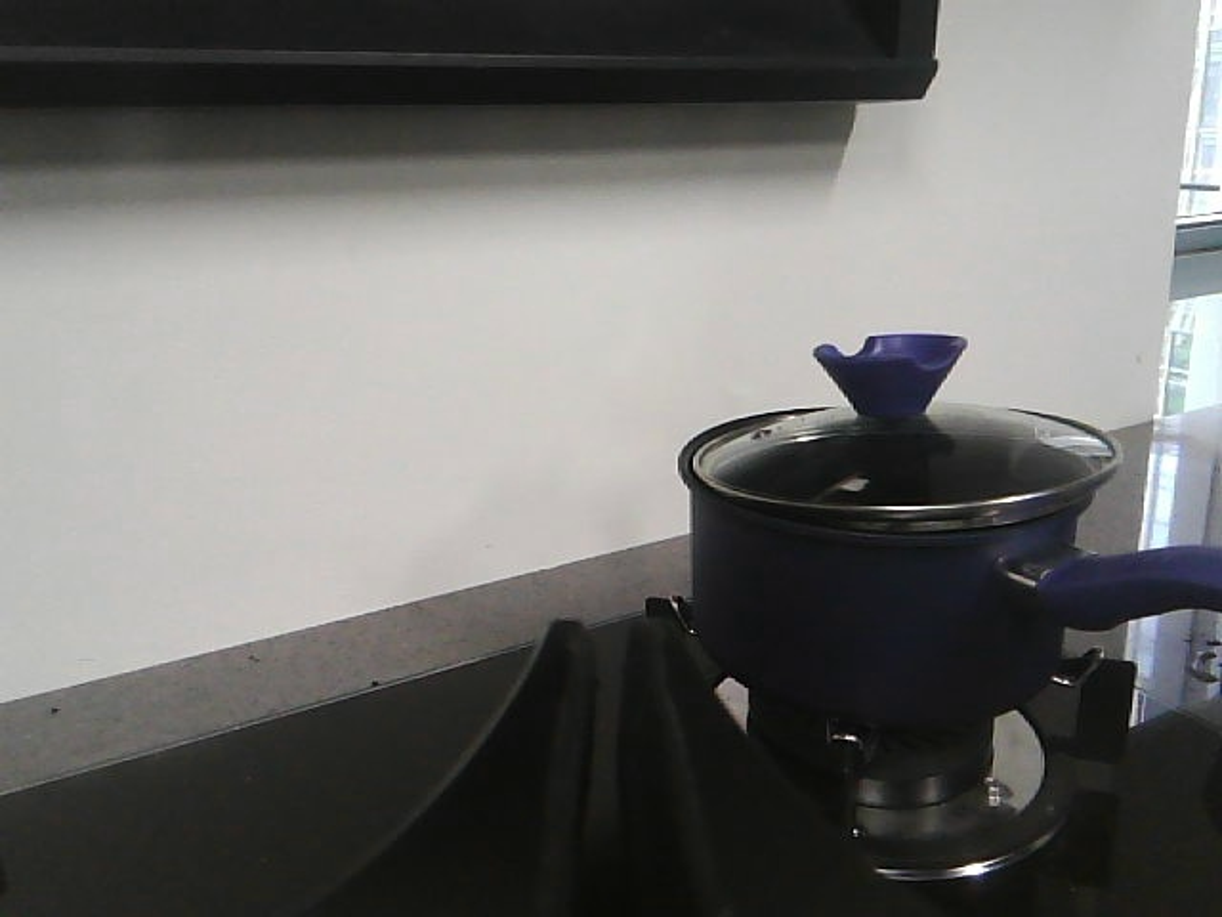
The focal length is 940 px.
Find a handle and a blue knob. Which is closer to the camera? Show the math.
Handle: pixel (1137, 579), depth ≈ 30.2 cm
Blue knob: pixel (888, 373), depth ≈ 36.7 cm
Compare the depths: 30.2 < 36.7
Answer: handle
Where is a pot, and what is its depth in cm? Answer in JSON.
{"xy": [869, 602], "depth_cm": 34.0}
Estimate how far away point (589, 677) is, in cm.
9.7
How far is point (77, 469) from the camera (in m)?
0.500
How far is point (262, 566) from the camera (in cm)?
55.7
